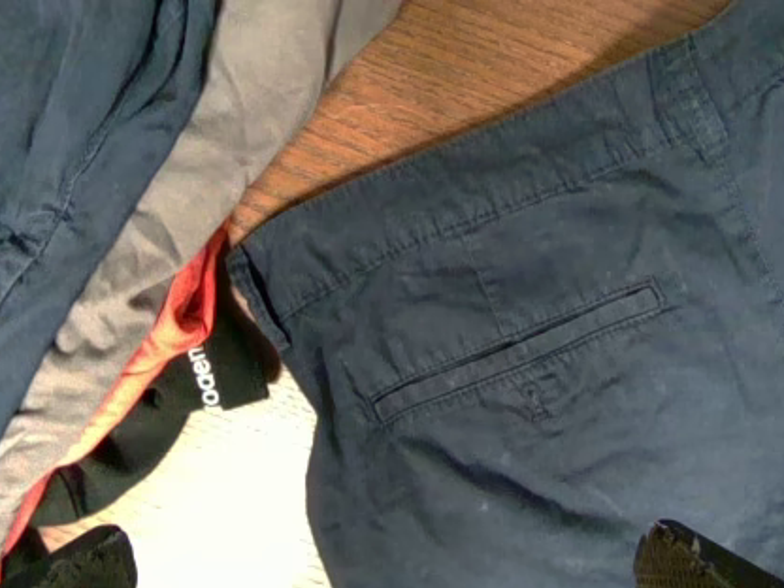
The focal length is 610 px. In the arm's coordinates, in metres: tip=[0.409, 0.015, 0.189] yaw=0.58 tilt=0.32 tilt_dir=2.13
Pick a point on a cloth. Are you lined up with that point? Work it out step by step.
Cloth: at (622, 317)
Spot straight below the gripper: (382, 354)
Gap right in the picture: about 0.114 m
Gap up in the picture: about 0.020 m
Picture right, in the arm's axes = (cos(yaw), sin(yaw)) = (cos(0.58), sin(0.58)) = (0.836, 0.548)
Picture up, in the arm's axes = (-sin(yaw), cos(yaw)) = (-0.548, 0.836)
Move = gap right * picture right + gap up * picture up = 0.114 * (0.836, 0.548) + 0.020 * (-0.548, 0.836) = (0.084, 0.079) m
Target = tip + move = (0.409, 0.015) + (0.084, 0.079) = (0.493, 0.094) m
Length of the move = sqrt(0.084^2 + 0.079^2) = 0.115 m
Lined up (within 0.02 m)? 0.115 >= 0.02, so no
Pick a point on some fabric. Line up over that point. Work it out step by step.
Fabric: at (283, 44)
Spot straight below the gripper: (382, 354)
Gap right in the picture: about -0.039 m
Gap up in the picture: about 0.125 m
Picture right, in the arm's axes = (cos(yaw), sin(yaw)) = (cos(0.58), sin(0.58)) = (0.836, 0.548)
Picture up, in the arm's axes = (-sin(yaw), cos(yaw)) = (-0.548, 0.836)
Move = gap right * picture right + gap up * picture up = -0.039 * (0.836, 0.548) + 0.125 * (-0.548, 0.836) = (-0.101, 0.083) m
Target = tip + move = (0.409, 0.015) + (-0.101, 0.083) = (0.308, 0.098) m
Length of the move = sqrt((-0.101)^2 + 0.083^2) = 0.131 m
Already lined up (within 0.02 m)? 0.131 >= 0.02, so no
